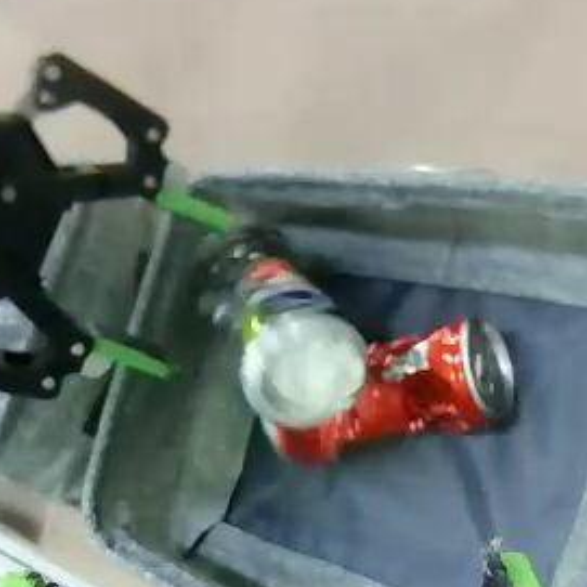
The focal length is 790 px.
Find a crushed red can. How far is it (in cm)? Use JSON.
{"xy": [447, 382], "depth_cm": 35.1}
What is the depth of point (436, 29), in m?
0.447
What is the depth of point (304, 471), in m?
0.445
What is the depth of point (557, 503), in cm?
34.9
